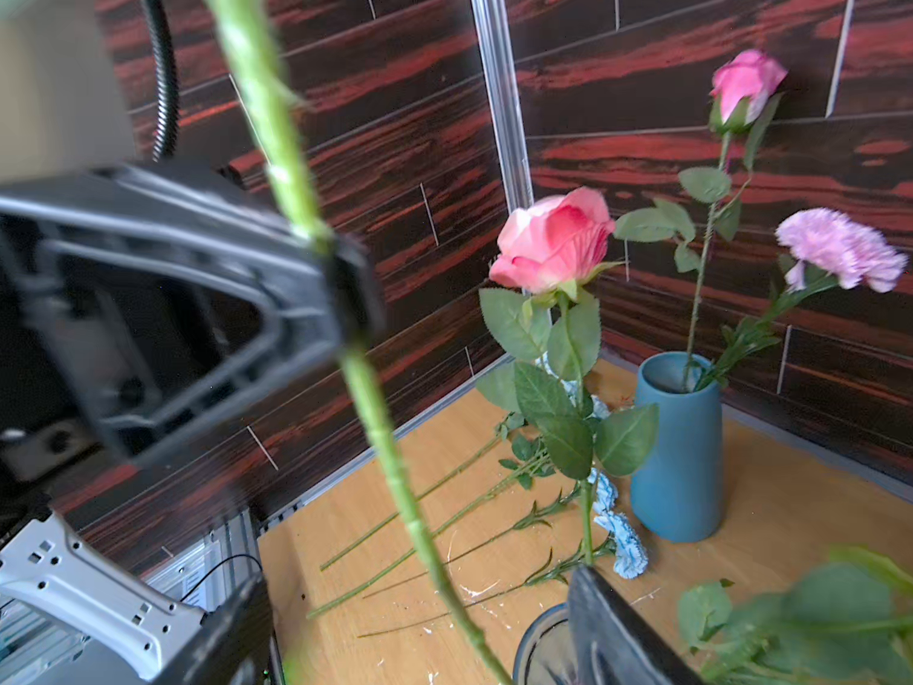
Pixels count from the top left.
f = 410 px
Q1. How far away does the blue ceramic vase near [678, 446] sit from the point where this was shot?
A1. The camera is 43.6 centimetres from the blue ceramic vase near [678, 446].

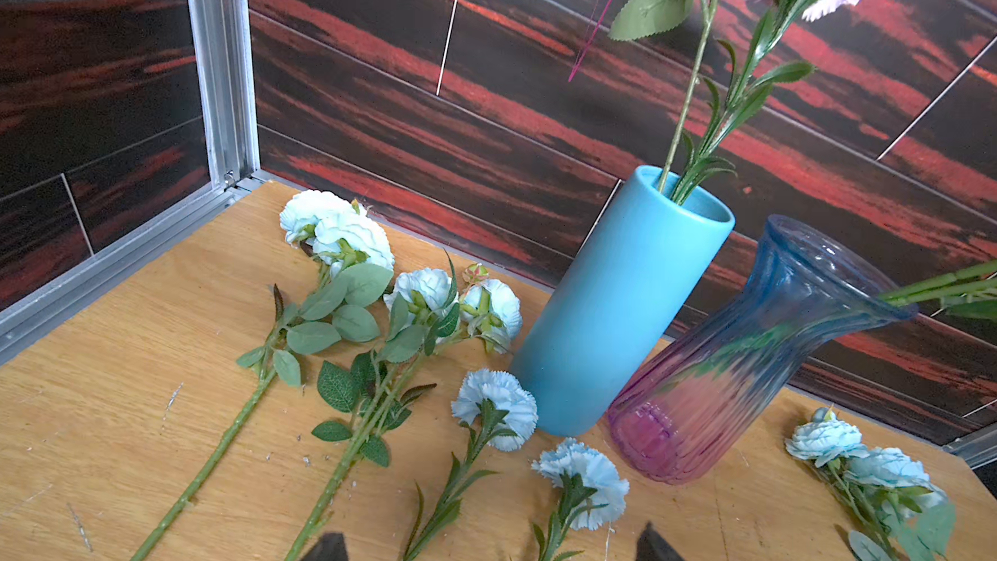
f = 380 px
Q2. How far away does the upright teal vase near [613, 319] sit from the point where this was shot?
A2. The camera is 27.0 centimetres from the upright teal vase near [613, 319].

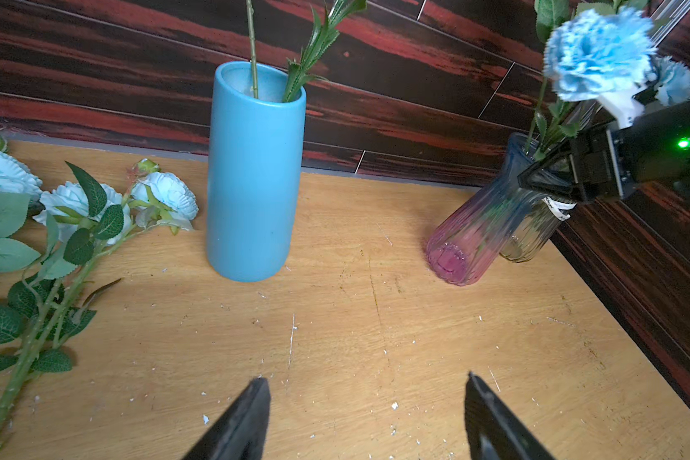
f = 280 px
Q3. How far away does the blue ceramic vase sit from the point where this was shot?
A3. The camera is 24.8 centimetres from the blue ceramic vase.

